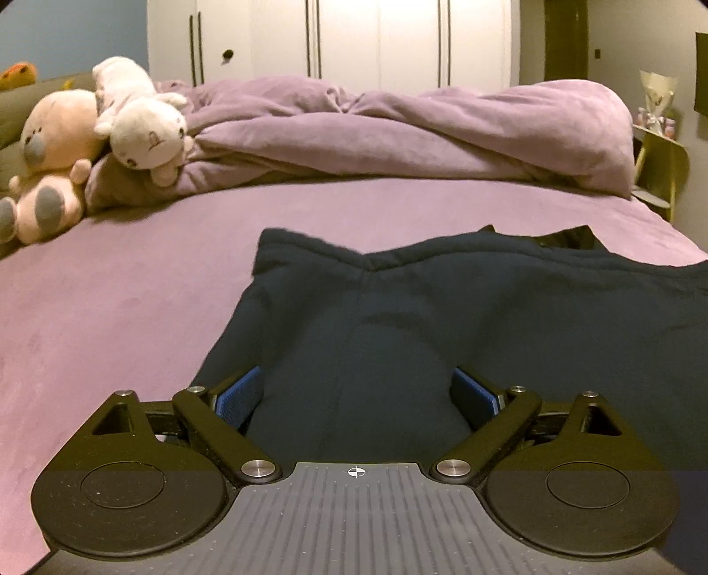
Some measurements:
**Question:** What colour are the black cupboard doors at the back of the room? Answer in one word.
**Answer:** White

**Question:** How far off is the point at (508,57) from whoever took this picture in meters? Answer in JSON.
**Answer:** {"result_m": 1.535}

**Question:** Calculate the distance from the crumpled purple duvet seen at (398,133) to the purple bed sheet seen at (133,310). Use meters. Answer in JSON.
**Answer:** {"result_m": 0.525}

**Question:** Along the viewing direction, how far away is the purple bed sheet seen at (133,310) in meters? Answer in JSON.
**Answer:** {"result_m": 0.293}

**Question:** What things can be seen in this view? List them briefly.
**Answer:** Bed, duvet, plush toys, dark fabric, cupboard, small side table, gripper

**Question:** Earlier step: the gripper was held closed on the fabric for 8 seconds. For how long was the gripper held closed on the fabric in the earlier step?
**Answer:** The gripper was held closed on the fabric for 8 seconds.

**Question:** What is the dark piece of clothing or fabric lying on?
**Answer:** On the bed

